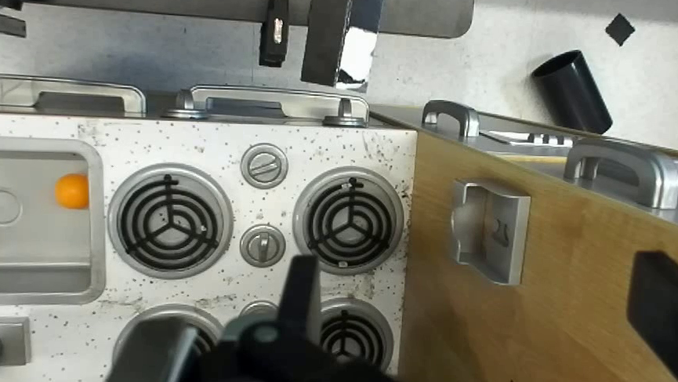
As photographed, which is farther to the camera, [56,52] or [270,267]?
[56,52]

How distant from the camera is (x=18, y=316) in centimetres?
65.3

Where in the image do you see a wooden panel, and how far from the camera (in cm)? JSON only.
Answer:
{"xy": [561, 303], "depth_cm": 34.0}

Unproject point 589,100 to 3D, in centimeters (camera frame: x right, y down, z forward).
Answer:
(48.8, -17.7, 109.2)

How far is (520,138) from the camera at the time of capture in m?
0.60

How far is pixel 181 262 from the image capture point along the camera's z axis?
66.2 centimetres

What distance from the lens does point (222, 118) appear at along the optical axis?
26.27 inches

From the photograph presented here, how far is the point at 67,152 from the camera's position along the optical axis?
2.248ft

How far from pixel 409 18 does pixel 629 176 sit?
25.8 cm

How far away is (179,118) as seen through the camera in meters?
0.66

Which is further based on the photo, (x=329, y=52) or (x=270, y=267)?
(x=270, y=267)

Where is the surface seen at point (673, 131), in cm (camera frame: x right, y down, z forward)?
(75.7, -13.5, 125.5)

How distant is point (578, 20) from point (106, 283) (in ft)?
3.35

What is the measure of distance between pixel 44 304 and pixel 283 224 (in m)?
0.28

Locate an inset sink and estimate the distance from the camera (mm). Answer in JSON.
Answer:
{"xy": [97, 224], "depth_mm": 647}

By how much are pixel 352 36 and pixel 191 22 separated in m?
0.78

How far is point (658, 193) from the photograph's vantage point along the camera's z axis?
0.31m

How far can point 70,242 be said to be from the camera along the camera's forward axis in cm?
71.1

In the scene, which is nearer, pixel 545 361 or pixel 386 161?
pixel 545 361
